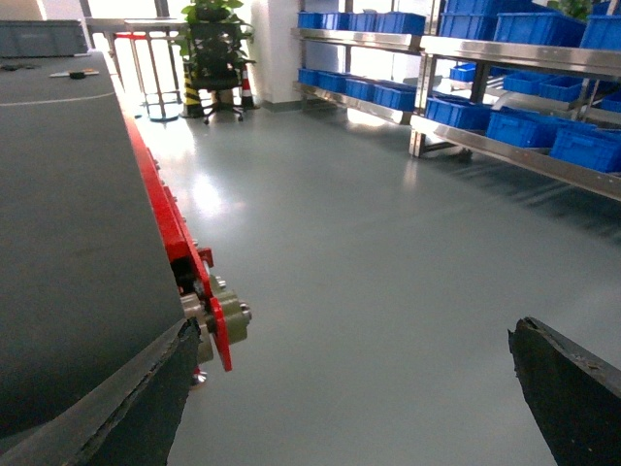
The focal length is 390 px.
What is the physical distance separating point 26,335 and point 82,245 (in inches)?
6.91

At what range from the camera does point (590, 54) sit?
1880 millimetres

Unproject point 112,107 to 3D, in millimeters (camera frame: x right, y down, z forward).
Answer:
(-674, -444, 1286)

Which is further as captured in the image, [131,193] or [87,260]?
[131,193]

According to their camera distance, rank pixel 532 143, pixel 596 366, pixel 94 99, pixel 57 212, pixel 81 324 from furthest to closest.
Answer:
1. pixel 532 143
2. pixel 94 99
3. pixel 57 212
4. pixel 81 324
5. pixel 596 366

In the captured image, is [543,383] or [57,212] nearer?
[543,383]

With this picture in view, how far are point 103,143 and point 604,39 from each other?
225.6 centimetres

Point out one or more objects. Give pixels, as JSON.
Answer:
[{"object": "bottom shelf", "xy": [513, 153]}]

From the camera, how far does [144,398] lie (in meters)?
0.07

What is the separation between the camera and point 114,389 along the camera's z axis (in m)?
0.07

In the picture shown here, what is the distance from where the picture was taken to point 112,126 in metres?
1.08

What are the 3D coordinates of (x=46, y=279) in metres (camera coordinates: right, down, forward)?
(-0.332, 0.046, 0.478)

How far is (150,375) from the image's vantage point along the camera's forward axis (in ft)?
0.25

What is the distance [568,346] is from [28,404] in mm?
452

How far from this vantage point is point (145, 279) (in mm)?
482

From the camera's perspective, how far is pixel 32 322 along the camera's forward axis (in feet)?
1.36

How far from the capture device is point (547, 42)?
206.6cm

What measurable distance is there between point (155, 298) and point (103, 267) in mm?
106
